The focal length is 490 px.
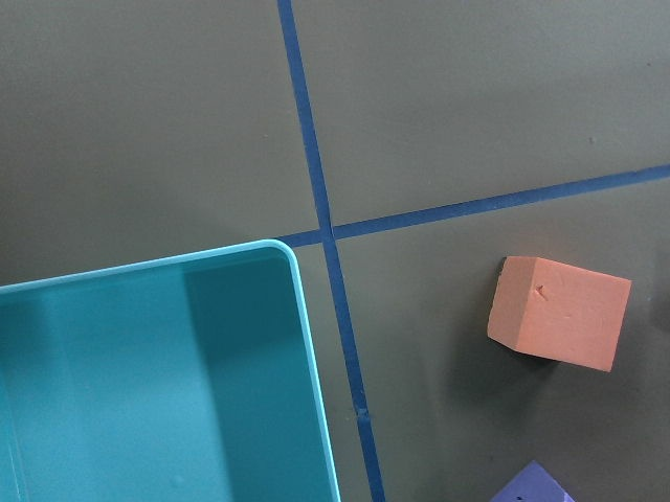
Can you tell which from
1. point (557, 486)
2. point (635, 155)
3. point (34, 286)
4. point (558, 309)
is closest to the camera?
point (34, 286)

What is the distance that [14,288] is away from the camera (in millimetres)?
251

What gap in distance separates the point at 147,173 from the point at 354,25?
7.27 inches

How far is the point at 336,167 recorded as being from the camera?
1.169 feet

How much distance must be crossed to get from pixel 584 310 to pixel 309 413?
200mm

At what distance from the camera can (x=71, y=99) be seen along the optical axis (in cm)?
34.9

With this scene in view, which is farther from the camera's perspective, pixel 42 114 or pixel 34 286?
pixel 42 114

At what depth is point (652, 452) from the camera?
1.207 feet

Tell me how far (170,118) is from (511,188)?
0.254 meters

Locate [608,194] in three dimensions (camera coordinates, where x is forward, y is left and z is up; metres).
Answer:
(0.363, -0.204, 0.045)

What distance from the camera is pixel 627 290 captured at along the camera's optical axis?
305 millimetres

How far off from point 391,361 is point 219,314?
0.130 m

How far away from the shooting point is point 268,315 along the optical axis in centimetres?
35.4

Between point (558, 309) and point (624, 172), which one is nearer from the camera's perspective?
point (558, 309)

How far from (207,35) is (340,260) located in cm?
18.9

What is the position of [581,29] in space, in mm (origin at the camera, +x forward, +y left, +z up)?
(359, -182, 166)

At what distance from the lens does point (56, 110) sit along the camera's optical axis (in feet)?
1.145

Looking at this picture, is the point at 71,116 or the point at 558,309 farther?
the point at 71,116

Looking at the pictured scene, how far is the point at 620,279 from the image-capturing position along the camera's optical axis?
30.5 cm

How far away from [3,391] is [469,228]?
0.358 meters

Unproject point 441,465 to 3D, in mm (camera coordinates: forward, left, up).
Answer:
(363, -79, -158)

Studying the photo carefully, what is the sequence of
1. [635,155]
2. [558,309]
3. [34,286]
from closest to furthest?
[34,286], [558,309], [635,155]

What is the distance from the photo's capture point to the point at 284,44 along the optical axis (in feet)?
1.157
